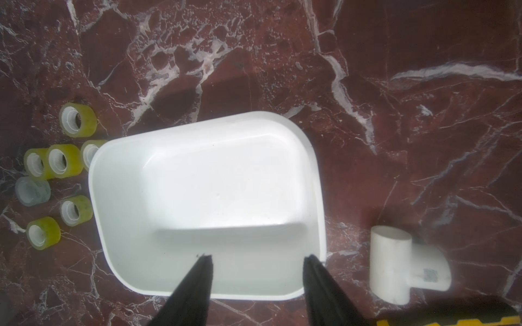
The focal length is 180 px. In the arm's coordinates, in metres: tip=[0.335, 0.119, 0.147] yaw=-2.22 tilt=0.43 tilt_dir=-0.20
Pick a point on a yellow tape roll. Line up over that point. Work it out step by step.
Yellow tape roll: at (62, 155)
Spot straight below the gripper: (279, 196)
Gap right in the image: about -0.344 m
Gap up in the image: about 0.041 m
Image right, in the arm's axes = (cos(yaw), sin(yaw)) = (cos(-2.22), sin(-2.22)) = (-0.605, -0.797)
Image up, in the arm's axes = (-sin(yaw), cos(yaw)) = (0.797, -0.605)
Move = gap right * image right + gap up * image up = -0.344 * (-0.605, -0.797) + 0.041 * (0.797, -0.605) = (0.241, 0.249) m
Target = tip + move = (0.335, 0.119) + (0.241, 0.249) = (0.576, 0.368) m
Length of the move = sqrt(0.241^2 + 0.249^2) = 0.347 m
Lined up already (within 0.02 m)? 0.347 >= 0.02, so no
